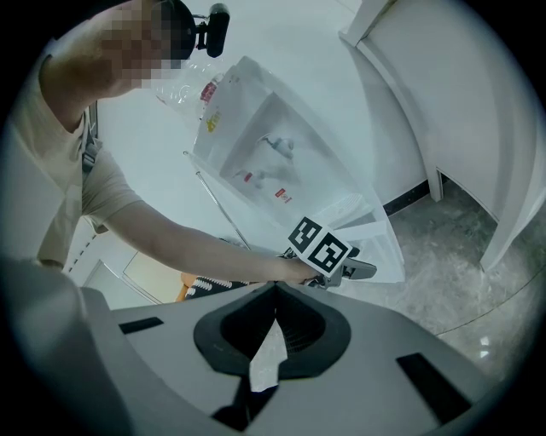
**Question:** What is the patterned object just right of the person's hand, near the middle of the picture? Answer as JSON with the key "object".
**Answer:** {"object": "black-and-white square marker"}

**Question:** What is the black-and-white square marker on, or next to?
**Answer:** The marker is next to the person's hand, at the end of their outstretched arm.

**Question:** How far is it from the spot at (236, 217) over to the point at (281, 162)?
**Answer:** 67.5 cm

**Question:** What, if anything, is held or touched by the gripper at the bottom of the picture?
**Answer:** A thin, whitish piece of something shows at the gripper's dark tip, but it isn't clear whether the gripper is holding it.

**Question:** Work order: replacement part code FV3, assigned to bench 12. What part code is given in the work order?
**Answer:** The part code in the work order is FV3.

